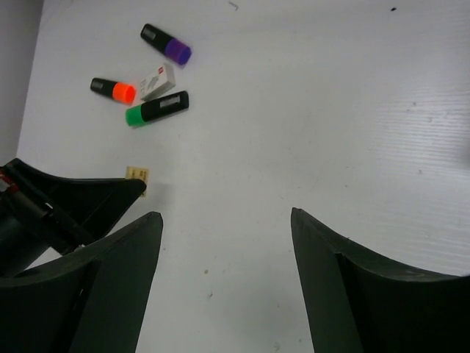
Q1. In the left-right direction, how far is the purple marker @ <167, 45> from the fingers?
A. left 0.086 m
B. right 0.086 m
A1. A. left 0.086 m

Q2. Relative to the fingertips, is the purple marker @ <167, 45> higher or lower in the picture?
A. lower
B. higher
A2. B. higher

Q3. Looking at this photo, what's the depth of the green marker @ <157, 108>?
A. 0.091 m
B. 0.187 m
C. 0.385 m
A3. C. 0.385 m

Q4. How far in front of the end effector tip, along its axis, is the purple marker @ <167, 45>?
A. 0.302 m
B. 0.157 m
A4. A. 0.302 m

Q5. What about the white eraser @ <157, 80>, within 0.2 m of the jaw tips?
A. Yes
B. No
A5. B. No

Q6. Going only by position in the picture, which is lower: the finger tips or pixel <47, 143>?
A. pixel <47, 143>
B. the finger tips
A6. B. the finger tips

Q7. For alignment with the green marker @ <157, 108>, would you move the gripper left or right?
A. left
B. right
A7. A. left

